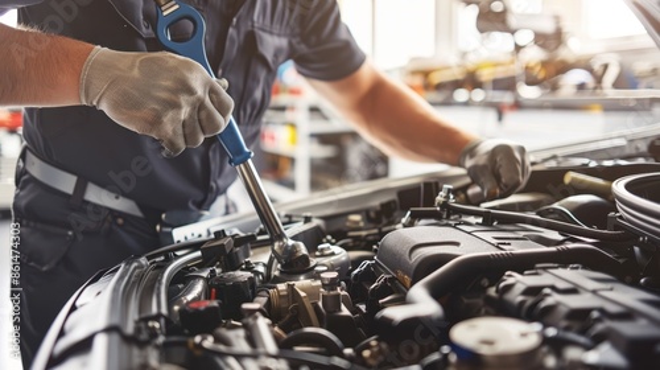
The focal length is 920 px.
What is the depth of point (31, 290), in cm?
127.9
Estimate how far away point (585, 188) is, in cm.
119.5
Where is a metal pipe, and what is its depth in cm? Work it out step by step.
Location: (272, 223)
Opposite edges: (240, 164), (298, 271)
Span in the image = sqrt((298 - 240)^2 + (271 - 164)^2) = 122 px
Physical span: about 14.6 cm
Distance = focal length * physical span / span in the image = 920 * 14.6 / 122 = 110.1 cm
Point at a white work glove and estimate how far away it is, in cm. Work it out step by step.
Location: (156, 95)
Opposite edges: (83, 70), (227, 120)
Span in the image = sqrt((227 - 83)^2 + (120 - 70)^2) = 152 px
Physical span: about 17.2 cm
Distance = focal length * physical span / span in the image = 920 * 17.2 / 152 = 104.1 cm
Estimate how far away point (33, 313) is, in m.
1.272
